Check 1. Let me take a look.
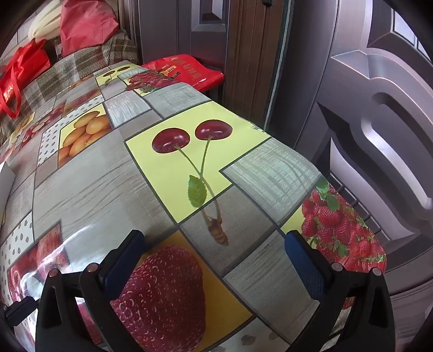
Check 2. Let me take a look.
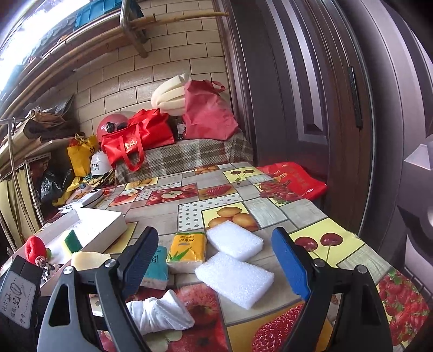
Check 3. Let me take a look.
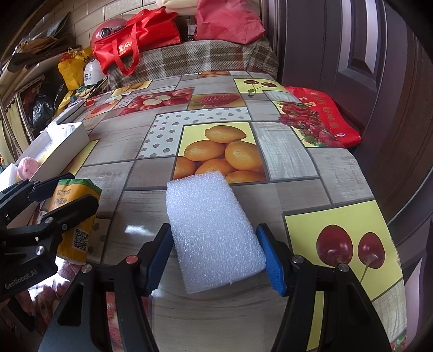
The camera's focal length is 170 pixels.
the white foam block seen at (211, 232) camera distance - 11 centimetres
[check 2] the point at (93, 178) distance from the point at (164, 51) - 103 centimetres
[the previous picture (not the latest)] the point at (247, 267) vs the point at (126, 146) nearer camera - the point at (247, 267)
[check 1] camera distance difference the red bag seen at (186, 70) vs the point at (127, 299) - 44 centimetres
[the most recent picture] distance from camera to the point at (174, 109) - 28 centimetres
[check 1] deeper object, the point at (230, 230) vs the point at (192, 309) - the point at (230, 230)
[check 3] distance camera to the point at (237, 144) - 20 centimetres
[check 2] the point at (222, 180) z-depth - 56 centimetres
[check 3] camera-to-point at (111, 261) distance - 11 centimetres
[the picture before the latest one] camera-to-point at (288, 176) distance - 72 centimetres
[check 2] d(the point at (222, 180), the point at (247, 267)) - 40 centimetres
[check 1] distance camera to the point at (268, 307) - 8 centimetres
